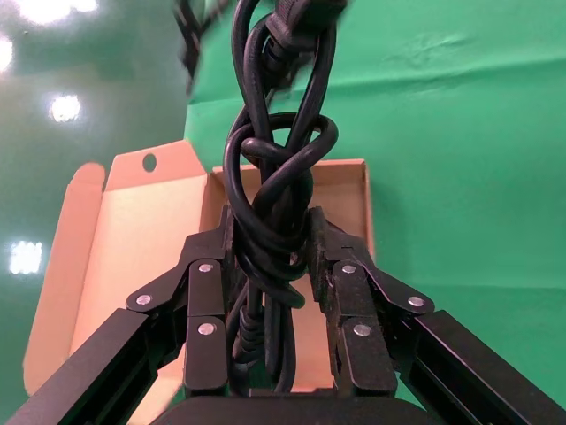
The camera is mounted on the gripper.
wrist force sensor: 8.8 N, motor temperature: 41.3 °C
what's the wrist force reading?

8.8 N

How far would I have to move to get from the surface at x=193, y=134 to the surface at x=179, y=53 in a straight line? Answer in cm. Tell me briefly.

As the crow flies, the surface at x=193, y=134 to the surface at x=179, y=53 is 14.9 cm.

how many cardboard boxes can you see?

there's one cardboard box.

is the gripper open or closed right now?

mostly closed, gripping something

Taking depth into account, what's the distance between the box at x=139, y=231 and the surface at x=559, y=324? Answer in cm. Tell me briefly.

From the box at x=139, y=231 to the surface at x=559, y=324 it is 45.5 cm.

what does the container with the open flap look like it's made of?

cardboard

